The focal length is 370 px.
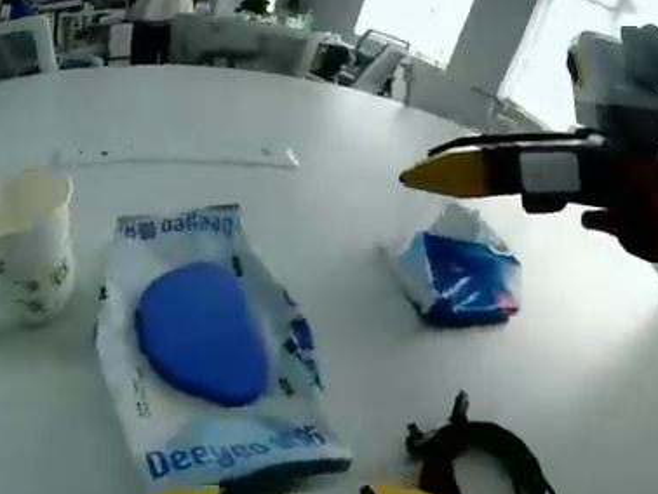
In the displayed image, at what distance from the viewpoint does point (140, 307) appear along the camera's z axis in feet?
0.677

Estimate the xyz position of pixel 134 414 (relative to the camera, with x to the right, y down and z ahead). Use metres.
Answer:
(-0.100, 0.082, 0.156)

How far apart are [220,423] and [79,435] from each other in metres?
0.083

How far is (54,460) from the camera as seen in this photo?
0.131 meters

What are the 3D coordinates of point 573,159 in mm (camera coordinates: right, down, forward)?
(132, -54, 166)

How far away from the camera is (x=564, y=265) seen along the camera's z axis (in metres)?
0.460

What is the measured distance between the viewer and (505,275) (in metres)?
0.329

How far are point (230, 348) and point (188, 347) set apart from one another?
0.081 ft

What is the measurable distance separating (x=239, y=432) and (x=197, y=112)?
18.83 inches

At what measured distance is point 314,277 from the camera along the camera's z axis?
0.945 ft

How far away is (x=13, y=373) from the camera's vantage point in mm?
157

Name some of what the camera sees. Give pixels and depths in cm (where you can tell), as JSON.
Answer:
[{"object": "small blue tissue pack", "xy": [458, 270], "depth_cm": 30.8}, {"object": "blue oval lid", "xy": [216, 345], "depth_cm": 20.3}, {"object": "white power strip", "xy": [180, 157], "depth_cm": 38.7}, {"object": "paper cup", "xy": [23, 244], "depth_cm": 14.8}, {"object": "coiled black cable", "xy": [490, 475]}]

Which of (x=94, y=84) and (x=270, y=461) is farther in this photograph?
(x=94, y=84)

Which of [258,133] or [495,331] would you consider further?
[258,133]

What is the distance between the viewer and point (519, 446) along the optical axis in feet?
0.681

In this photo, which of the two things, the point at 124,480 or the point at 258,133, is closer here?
the point at 124,480

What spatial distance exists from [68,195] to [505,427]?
1.074 ft

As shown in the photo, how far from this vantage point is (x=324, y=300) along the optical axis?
272mm
